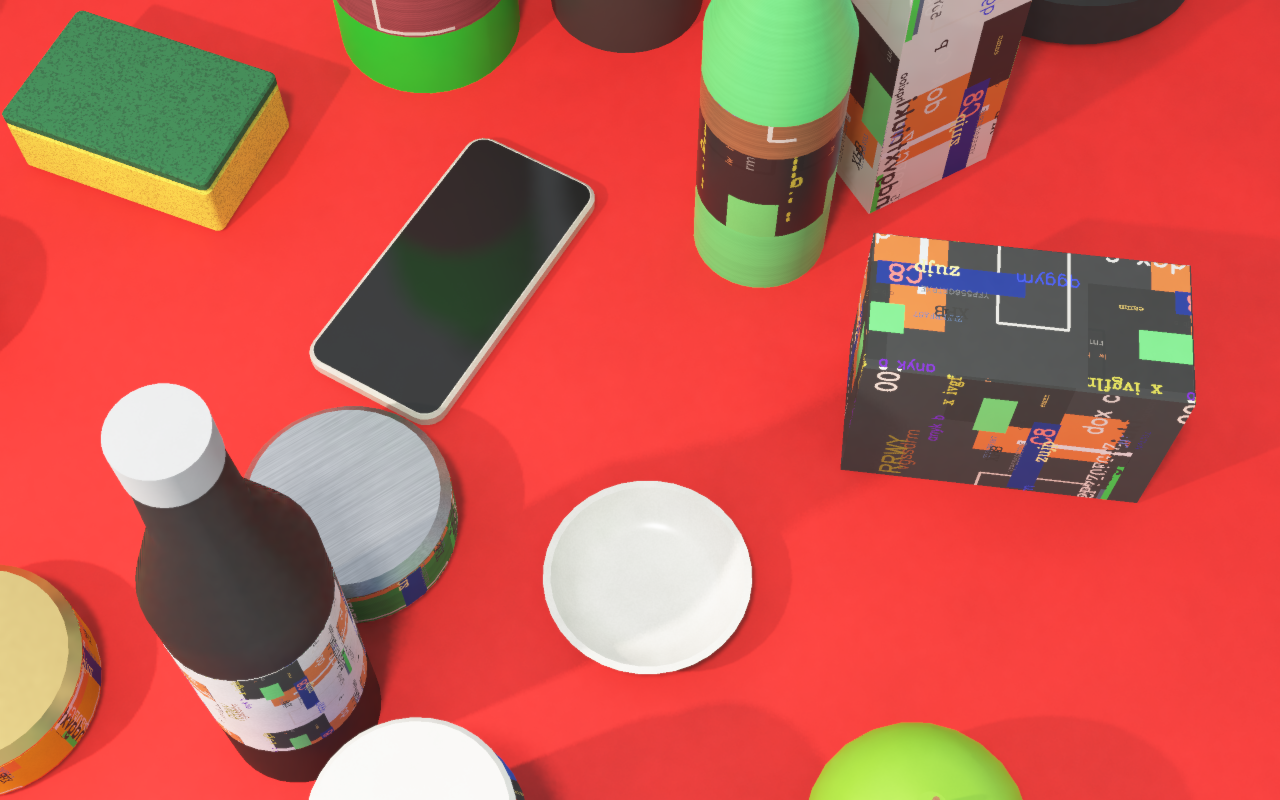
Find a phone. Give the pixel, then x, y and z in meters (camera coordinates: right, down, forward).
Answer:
(452,281), at (-0.083, -0.053, 0.747)

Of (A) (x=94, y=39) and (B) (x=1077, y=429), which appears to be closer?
(B) (x=1077, y=429)

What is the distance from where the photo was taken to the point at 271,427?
72.1 cm

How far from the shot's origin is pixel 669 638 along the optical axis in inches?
26.38

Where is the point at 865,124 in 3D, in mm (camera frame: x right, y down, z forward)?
(98, -120, 735)

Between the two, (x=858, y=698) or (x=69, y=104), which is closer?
(x=858, y=698)

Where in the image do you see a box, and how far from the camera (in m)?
(1018,367), 0.635 m

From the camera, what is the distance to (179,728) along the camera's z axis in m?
0.657

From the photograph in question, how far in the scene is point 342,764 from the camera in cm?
53.9

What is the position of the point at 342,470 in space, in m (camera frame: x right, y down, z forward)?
(-0.119, 0.028, 0.672)

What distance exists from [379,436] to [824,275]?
0.709 ft

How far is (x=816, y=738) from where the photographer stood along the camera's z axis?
2.147ft

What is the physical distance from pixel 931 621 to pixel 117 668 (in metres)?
0.325

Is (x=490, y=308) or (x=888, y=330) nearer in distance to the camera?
(x=888, y=330)

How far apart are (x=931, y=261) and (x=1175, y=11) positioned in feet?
0.887

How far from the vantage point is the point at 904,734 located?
0.591 meters

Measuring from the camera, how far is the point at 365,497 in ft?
2.185

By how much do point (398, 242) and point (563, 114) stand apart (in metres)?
0.107

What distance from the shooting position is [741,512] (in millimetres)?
701
